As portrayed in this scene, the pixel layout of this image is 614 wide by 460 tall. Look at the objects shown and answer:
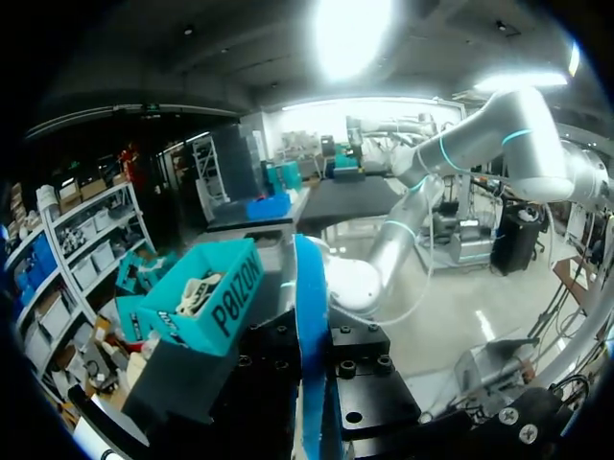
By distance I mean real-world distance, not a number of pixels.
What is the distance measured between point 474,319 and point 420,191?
52.22 inches

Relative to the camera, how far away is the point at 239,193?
1751 mm

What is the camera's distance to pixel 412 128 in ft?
3.294

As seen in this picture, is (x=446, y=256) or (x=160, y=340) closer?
(x=160, y=340)

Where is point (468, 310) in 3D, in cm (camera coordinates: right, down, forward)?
(121.1, 58.2, 115.2)

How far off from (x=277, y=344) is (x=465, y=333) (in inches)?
60.67

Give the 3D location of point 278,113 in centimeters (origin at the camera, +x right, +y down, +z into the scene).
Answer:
(-94.3, -339.0, 481.0)

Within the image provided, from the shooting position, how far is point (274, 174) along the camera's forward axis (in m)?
1.959

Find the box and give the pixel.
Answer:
(206, 301)

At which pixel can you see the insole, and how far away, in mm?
[310,325], 88 mm

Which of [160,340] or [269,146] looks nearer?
[160,340]

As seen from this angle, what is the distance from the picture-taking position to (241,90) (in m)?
4.198

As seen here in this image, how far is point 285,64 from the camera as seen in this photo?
3.145 meters

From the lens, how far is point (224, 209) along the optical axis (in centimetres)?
189.4

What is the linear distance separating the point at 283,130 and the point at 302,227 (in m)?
4.704

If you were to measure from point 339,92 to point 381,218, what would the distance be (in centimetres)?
463.1

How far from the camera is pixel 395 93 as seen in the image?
12.914ft

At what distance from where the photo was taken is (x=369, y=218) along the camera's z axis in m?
1.244

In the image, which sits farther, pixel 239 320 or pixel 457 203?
pixel 457 203
